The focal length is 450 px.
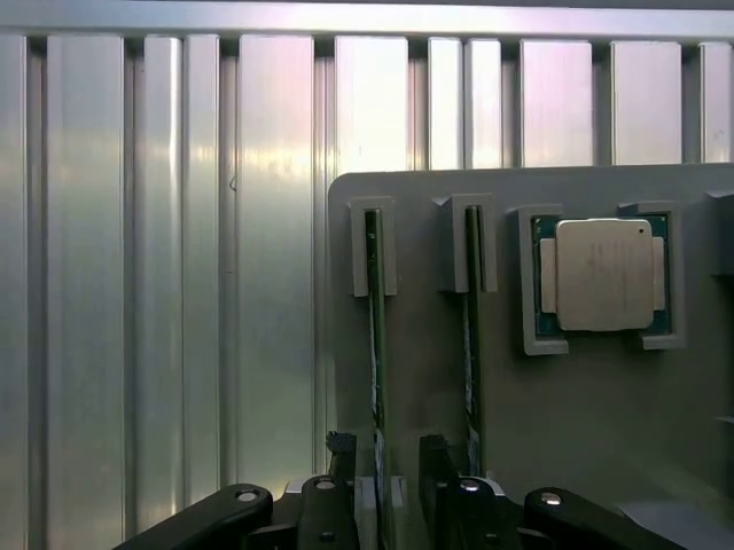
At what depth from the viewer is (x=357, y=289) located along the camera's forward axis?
16.1 centimetres

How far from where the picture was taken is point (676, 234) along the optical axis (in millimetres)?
175

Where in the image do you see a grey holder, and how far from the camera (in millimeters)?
(424, 378), 182 millimeters

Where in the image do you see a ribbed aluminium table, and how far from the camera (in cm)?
(172, 287), 18.9 cm

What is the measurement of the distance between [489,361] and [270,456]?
3.91 inches

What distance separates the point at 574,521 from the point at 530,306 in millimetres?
99

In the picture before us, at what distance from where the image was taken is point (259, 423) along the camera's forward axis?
0.619 ft

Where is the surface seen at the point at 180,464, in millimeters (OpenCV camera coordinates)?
(-78, 78, 188)

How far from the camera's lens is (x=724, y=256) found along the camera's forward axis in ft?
0.604

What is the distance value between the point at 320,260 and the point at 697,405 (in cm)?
16.9

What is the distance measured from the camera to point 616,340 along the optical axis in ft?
0.607

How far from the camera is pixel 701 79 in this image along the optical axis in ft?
0.645

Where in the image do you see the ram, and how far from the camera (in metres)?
(375, 332), 0.167 metres

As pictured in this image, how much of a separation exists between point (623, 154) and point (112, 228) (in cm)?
22.0

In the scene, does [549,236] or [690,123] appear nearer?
[549,236]

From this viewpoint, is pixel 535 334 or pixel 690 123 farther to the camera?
pixel 690 123

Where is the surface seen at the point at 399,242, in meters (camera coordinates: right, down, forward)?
(0.014, -0.015, 0.183)

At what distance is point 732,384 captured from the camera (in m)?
0.187

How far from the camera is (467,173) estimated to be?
0.186 meters
